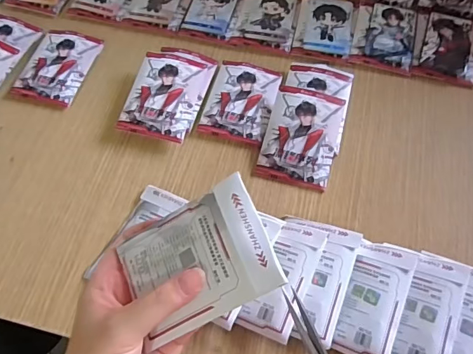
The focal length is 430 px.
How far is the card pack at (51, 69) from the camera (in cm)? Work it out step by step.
Edges: (78, 33), (38, 102)
Real size ~ 9.2 cm
Apparent size = sqrt((78 - 38)**2 + (102 - 33)**2) = 80 px
Depth = focal length * real size / apparent size = 430 * 9.2 / 80 = 49.4 cm
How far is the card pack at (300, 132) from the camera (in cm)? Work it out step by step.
Edges: (315, 91), (288, 183)
Real size ~ 9.9 cm
Apparent size = sqrt((315 - 288)**2 + (183 - 91)**2) = 96 px
Depth = focal length * real size / apparent size = 430 * 9.9 / 96 = 44.3 cm
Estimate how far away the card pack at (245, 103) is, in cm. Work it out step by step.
Edges: (251, 65), (227, 138)
Real size ~ 8.6 cm
Apparent size = sqrt((251 - 227)**2 + (138 - 65)**2) = 77 px
Depth = focal length * real size / apparent size = 430 * 8.6 / 77 = 48.0 cm
